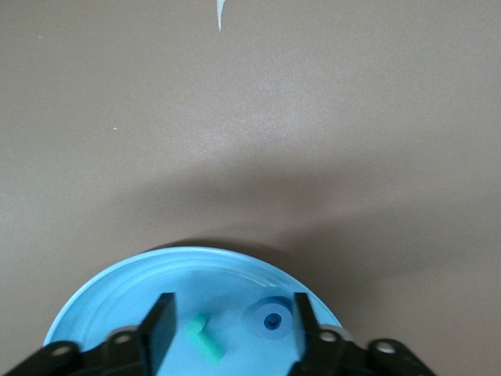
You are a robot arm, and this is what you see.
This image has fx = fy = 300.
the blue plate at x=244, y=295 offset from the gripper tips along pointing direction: 0.023 meters
